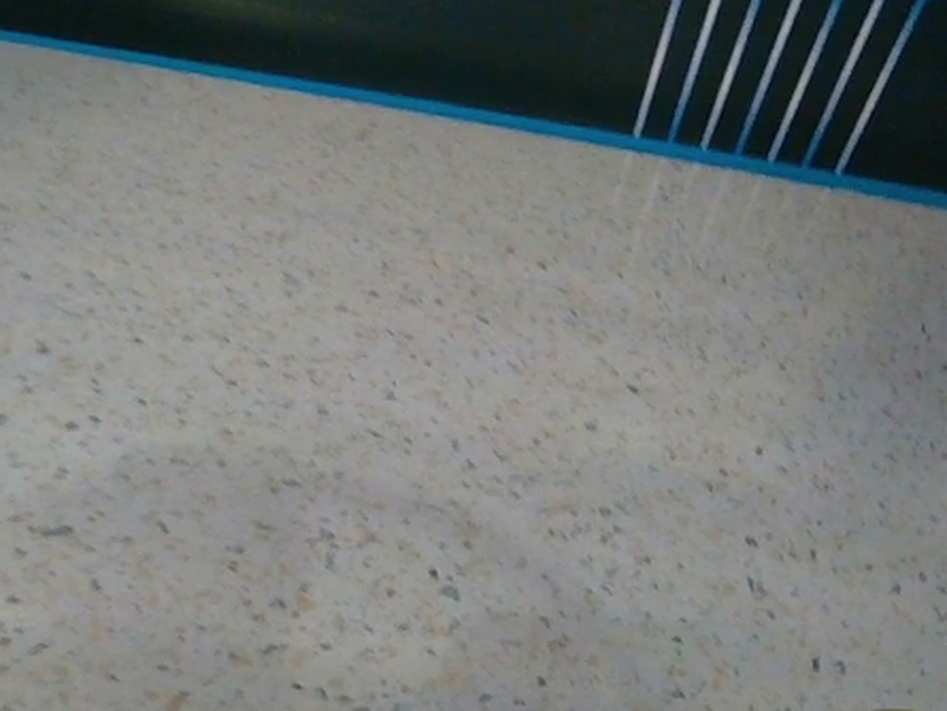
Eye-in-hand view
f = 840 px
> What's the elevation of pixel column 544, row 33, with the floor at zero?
0.031 meters.
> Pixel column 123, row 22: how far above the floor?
0.000 meters.
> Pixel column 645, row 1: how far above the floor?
0.054 meters.
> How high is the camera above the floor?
0.175 meters.
